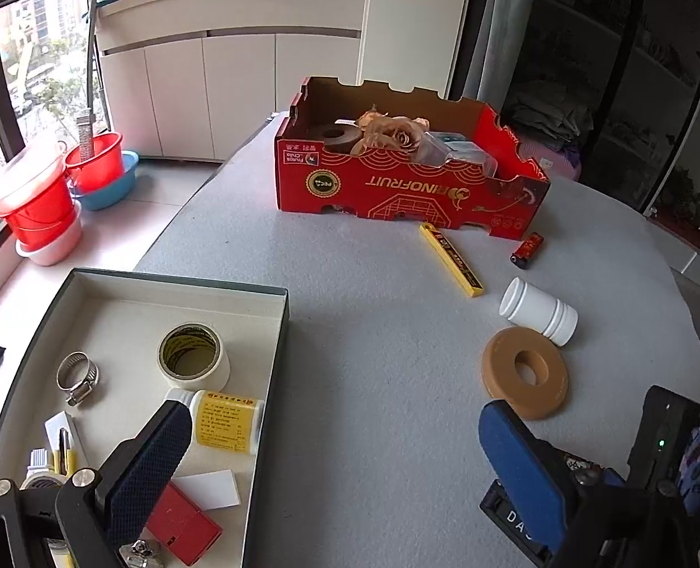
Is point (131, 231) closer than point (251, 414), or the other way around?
point (251, 414)

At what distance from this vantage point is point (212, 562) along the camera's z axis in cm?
14.0

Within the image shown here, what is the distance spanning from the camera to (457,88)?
0.826 meters

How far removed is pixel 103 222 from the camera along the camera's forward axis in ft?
3.623

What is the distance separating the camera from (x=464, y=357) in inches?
10.34

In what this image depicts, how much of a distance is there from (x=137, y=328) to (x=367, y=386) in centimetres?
18.8

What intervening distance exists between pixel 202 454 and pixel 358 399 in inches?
4.46

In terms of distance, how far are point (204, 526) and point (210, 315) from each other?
0.163m

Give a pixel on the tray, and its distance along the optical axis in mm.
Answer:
[282,316], 228 mm

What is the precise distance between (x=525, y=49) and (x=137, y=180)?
1.693 m

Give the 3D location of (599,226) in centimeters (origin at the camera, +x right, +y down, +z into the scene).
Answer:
(39.5, -9.8, 43.6)

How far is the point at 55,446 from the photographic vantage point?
150mm

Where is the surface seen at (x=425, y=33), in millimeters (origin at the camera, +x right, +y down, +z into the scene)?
(205, -668, 718)

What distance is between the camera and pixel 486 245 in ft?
1.183

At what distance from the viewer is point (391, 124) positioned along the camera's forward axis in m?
0.412

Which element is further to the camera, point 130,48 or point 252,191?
point 130,48

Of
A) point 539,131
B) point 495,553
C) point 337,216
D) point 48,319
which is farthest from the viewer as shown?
point 539,131

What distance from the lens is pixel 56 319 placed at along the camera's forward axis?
209 mm
